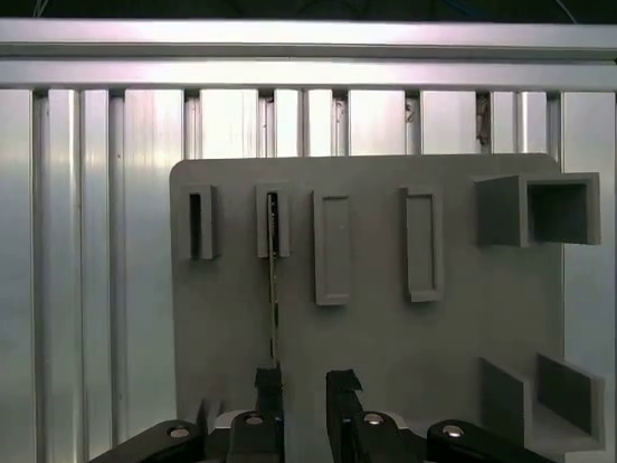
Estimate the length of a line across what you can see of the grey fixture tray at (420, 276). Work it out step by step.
True span ≈ 20.6 cm
Edges: (175, 321), (562, 313)
Apparent span = √((562 − 175)² + (321 − 313)²) = 387 px
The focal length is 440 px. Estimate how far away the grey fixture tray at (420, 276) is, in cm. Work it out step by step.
Depth = focal length × true span ÷ apparent span = 440 × 20.6 ÷ 387 = 23.4 cm
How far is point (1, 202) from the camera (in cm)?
23.1
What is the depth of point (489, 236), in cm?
22.2
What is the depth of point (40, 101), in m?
0.238
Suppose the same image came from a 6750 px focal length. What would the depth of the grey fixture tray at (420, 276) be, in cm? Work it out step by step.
Depth = focal length × true span ÷ apparent span = 6750 × 20.6 ÷ 387 = 359.3 cm
